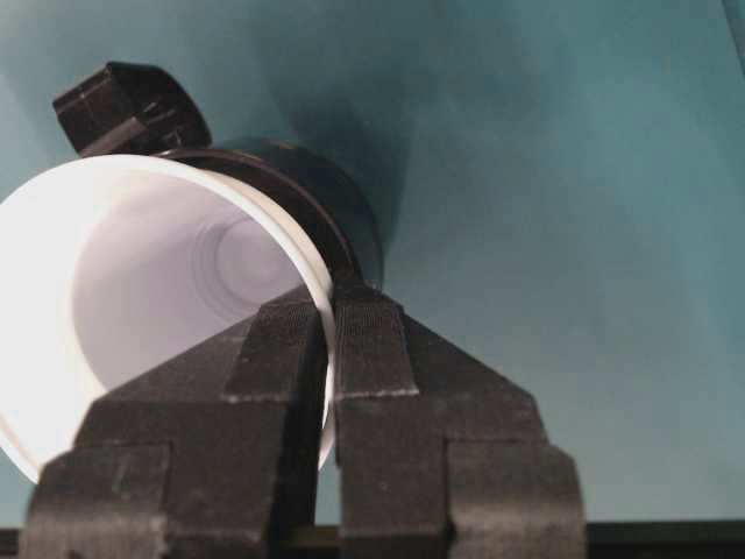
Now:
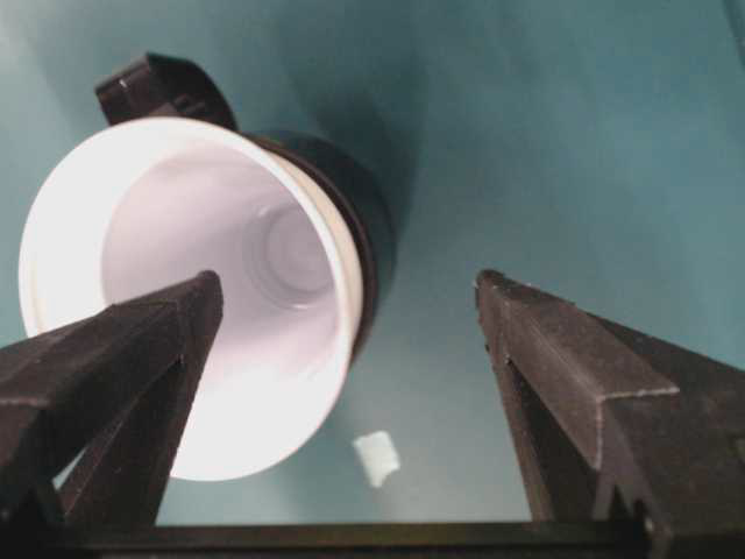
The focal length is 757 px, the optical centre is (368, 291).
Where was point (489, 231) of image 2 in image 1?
[479, 245]
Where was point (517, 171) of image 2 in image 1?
[509, 183]
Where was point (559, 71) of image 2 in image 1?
[554, 77]
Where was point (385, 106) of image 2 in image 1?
[370, 113]
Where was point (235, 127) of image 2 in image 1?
[207, 139]
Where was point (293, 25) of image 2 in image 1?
[271, 26]
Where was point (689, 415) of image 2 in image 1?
on the gripper
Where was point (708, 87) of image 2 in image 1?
[711, 96]
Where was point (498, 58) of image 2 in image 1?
[490, 63]
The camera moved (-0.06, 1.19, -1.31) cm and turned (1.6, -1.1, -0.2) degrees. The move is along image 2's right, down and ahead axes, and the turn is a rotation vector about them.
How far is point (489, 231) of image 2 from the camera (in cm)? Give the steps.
In image 1: (479, 245)
Lens distortion: small
Without the rotation = (479, 245) rotated by (-1.6, 1.1, 0.2) degrees = (494, 266)
Shift in y = 266 - 231 = 35 px
Pixels from centre = 266 - 291 = -25 px
Depth = (focal length * move down - pixels from centre * move ahead) / shift = (757 * 1.19 - (-25) * (-1.31)) / 35 = (900.83 - 32.75) / 35 = 868.08 / 35 = 24.8 cm
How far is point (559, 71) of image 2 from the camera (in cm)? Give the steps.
In image 1: (554, 77)
Lens distortion: small
Without the rotation = (554, 77) rotated by (-1.6, 1.1, 0.2) degrees = (569, 99)
Shift in y = 99 - 71 = 28 px
Pixels from centre = 99 - 291 = -192 px
Depth = (focal length * move down - pixels from centre * move ahead) / shift = (757 * 1.19 - (-192) * (-1.31)) / 28 = (900.83 - 251.52) / 28 = 649.31 / 28 = 23.2 cm
